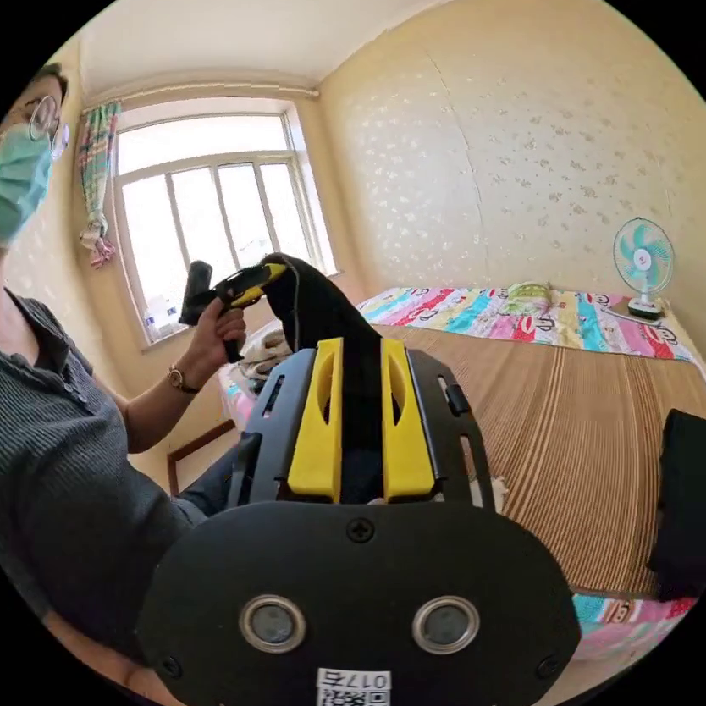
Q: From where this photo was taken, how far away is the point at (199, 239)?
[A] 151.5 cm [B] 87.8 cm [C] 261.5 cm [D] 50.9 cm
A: A
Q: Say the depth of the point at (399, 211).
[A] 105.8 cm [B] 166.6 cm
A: B
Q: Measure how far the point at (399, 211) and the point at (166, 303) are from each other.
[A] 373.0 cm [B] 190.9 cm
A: B
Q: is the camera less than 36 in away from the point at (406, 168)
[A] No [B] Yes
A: A
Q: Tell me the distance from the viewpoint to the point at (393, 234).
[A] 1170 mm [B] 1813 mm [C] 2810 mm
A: B
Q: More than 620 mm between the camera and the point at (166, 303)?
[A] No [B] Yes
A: B
